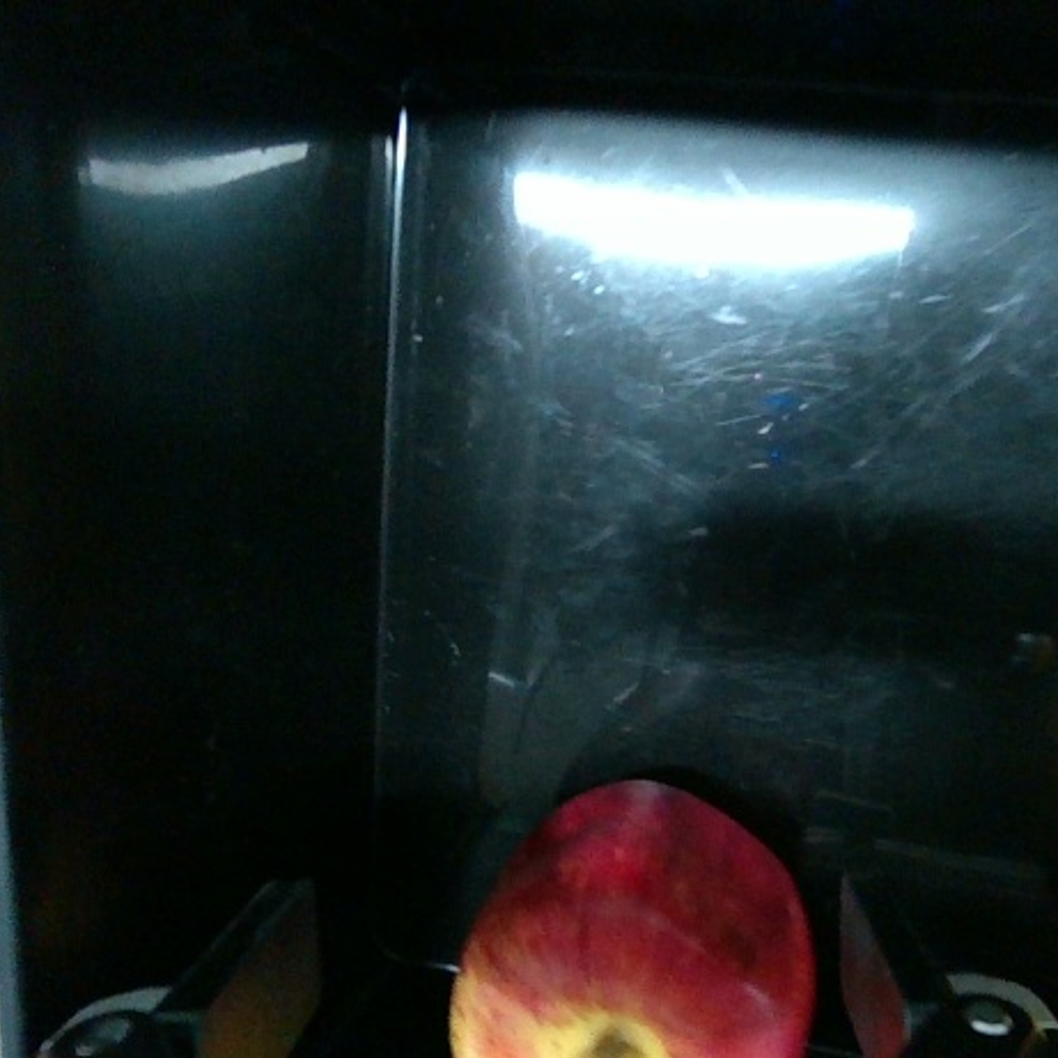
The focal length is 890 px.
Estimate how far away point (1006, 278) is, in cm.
17.6
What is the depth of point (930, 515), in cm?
19.0
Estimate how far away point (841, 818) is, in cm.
20.8
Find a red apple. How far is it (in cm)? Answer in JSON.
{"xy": [636, 965], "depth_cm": 15.5}
